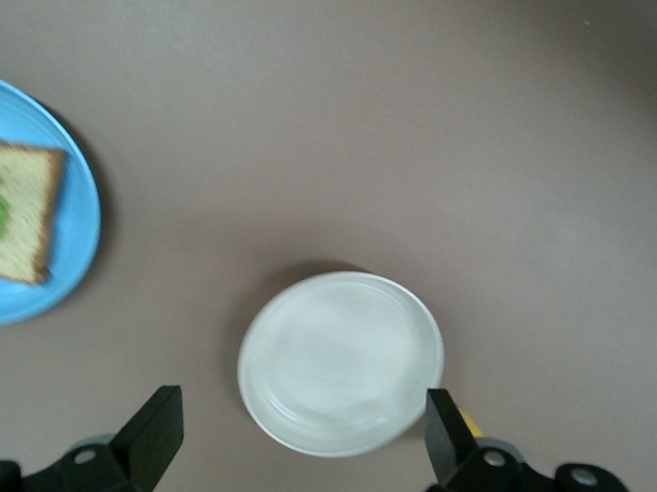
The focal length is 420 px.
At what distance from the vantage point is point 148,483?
0.404ft

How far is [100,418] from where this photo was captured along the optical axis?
1.323ft

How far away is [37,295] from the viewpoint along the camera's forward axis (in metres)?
0.348

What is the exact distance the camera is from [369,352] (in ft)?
1.393

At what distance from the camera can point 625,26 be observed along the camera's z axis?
38.3 cm

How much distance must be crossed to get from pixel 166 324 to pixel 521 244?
360 millimetres

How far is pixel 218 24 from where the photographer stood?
335 millimetres

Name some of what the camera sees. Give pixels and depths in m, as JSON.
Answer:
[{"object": "cream-white plate", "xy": [339, 357], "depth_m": 0.421}]

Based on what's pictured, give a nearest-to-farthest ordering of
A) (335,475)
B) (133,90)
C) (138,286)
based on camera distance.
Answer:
(133,90)
(138,286)
(335,475)

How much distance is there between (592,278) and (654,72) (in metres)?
0.213

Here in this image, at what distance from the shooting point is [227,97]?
13.75 inches

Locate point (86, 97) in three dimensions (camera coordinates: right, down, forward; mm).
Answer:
(-193, -119, 334)

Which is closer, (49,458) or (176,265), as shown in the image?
(176,265)

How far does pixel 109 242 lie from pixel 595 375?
544mm

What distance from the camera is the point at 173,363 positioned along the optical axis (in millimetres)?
400

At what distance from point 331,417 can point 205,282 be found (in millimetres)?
192

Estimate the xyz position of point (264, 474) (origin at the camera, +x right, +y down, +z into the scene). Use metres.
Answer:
(-0.069, 0.246, 0.447)
